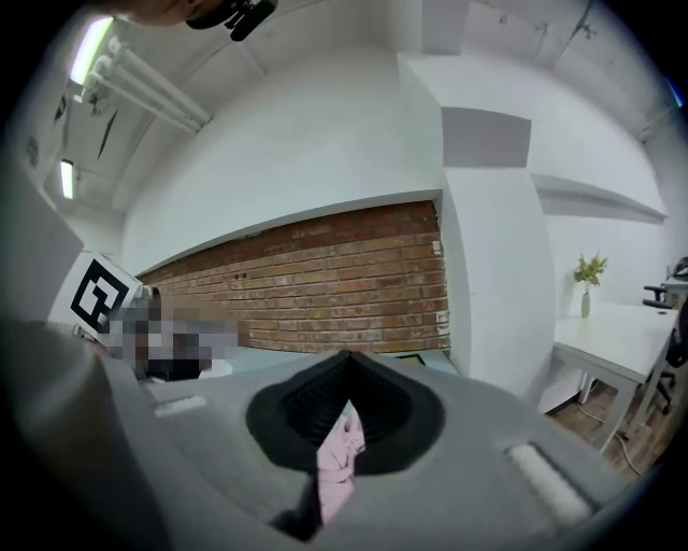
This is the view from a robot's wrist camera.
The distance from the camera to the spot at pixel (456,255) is 541 mm.
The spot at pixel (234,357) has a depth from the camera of 726 mm.
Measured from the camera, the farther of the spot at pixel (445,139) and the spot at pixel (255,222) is the spot at pixel (255,222).
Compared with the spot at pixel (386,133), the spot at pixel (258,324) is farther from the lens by 262 mm.
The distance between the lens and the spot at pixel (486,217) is 454 mm.
